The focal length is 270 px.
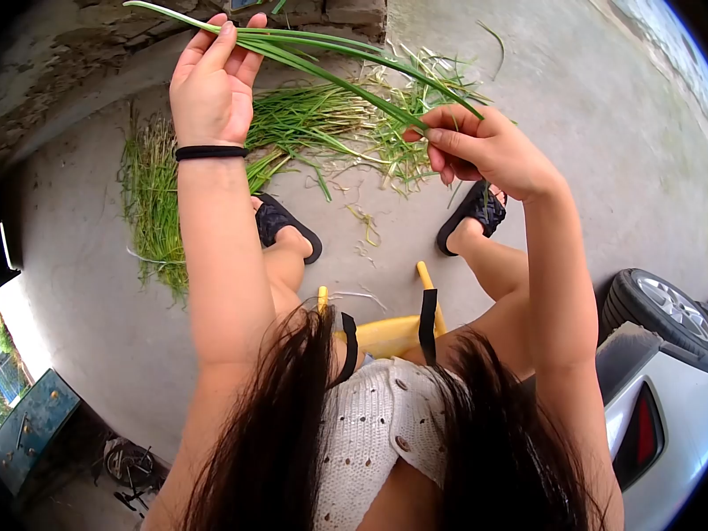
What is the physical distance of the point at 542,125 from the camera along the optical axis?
56.2 centimetres

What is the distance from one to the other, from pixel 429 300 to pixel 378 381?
31.1 centimetres

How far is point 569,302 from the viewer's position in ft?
0.615

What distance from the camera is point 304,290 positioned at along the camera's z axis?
812mm

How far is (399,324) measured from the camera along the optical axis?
1.791 ft

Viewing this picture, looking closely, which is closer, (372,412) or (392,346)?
(372,412)

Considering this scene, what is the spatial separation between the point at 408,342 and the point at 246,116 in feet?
1.668

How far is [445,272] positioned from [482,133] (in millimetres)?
617

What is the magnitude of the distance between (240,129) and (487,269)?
0.439 meters

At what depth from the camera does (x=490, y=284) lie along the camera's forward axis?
432 millimetres

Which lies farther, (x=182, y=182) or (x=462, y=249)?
(x=462, y=249)

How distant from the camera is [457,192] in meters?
0.673

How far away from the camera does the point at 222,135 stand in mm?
158

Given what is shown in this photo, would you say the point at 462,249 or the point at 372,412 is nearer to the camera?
the point at 372,412

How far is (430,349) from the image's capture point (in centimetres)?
44.8

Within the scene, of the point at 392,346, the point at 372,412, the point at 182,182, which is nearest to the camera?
the point at 182,182

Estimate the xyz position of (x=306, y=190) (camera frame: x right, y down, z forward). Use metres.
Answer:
(-0.126, -0.200, 0.693)

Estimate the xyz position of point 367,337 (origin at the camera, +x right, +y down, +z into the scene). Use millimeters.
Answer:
(28, 149, 547)

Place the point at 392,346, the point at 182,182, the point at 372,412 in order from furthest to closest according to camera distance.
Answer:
1. the point at 392,346
2. the point at 372,412
3. the point at 182,182

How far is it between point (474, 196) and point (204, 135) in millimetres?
629

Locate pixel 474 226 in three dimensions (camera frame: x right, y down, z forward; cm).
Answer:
(28.4, -9.2, 59.2)

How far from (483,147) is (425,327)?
1.188ft

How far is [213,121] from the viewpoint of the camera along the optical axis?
0.145m
